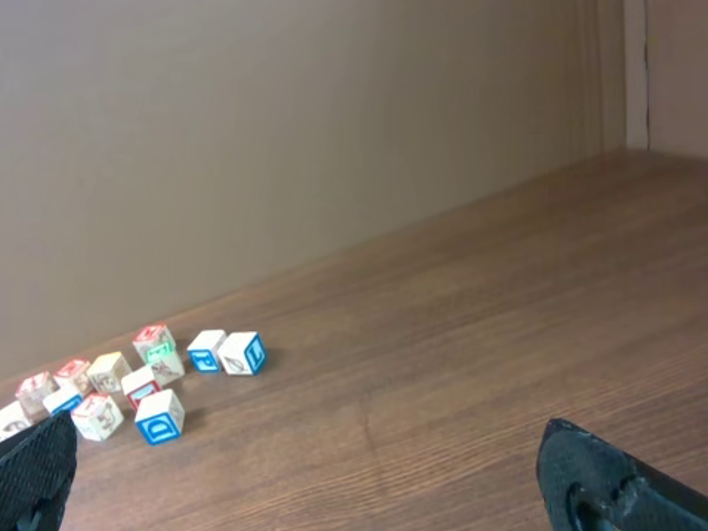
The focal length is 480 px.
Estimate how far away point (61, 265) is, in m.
0.59
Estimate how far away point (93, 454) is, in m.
0.42
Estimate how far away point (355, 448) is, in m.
0.34
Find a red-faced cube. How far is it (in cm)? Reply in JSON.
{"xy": [139, 383], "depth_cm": 45.1}
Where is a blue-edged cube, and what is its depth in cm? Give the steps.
Position in the image: (158, 419)
Endpoints: (152, 395), (167, 440)
Size in the image = √((167 - 152)² + (440 - 395)²) = 47 px
Physical size ≈ 4.0 cm
Distance = focal length · physical size / size in the image = 480 · 4.0 / 47 = 40.9 cm
